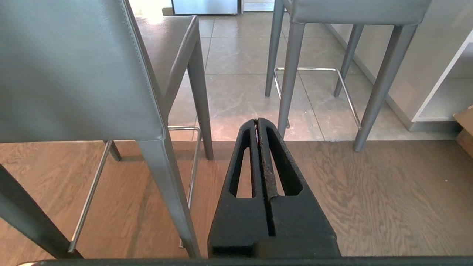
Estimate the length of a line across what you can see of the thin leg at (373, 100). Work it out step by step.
Real size ≈ 50.8 cm
Edge pixels: (354, 144), (406, 26)
Apparent size = √((406 - 354)² + (144 - 26)²) = 129 px
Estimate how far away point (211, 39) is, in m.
1.98
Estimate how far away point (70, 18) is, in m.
0.22
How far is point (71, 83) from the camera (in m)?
0.27
